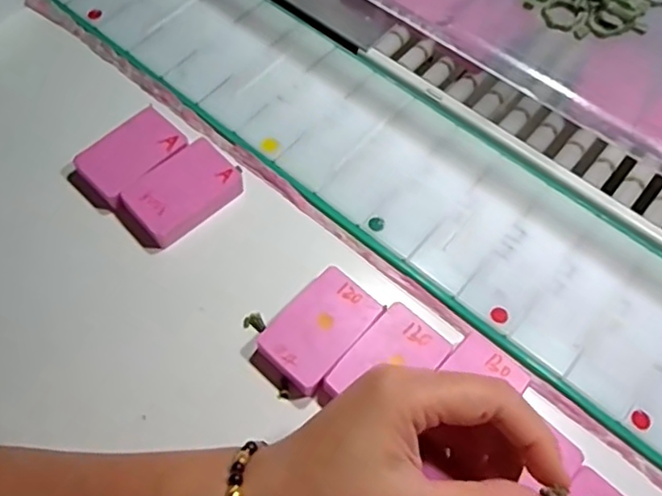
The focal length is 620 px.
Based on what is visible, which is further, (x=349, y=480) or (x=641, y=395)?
(x=641, y=395)

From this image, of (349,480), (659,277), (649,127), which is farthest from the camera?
(649,127)

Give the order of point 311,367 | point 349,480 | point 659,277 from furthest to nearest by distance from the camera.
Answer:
point 659,277 > point 311,367 > point 349,480

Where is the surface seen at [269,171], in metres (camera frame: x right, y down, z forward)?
(-0.043, -0.053, 0.425)

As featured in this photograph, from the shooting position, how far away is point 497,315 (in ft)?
1.257

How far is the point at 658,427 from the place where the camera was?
36.0cm

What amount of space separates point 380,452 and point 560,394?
175 millimetres

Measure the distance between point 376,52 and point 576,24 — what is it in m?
0.163

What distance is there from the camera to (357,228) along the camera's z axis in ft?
1.343

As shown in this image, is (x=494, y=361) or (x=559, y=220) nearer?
(x=494, y=361)

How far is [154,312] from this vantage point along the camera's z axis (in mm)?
639

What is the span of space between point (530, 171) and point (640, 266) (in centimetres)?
9.2

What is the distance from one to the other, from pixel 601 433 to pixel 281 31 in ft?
1.179

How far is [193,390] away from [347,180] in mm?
351

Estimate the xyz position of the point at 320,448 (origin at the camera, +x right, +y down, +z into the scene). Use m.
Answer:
(-0.004, 0.080, 0.248)

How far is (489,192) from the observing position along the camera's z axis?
424mm

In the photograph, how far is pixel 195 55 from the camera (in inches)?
18.29

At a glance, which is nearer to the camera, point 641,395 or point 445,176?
point 641,395

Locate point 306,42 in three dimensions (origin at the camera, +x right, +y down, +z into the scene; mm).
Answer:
(-20, -161, 481)

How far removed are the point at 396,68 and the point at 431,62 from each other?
0.030 m

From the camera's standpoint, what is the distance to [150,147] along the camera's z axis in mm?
411

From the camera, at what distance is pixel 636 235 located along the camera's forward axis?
420mm

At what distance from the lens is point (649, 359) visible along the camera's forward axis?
378 mm
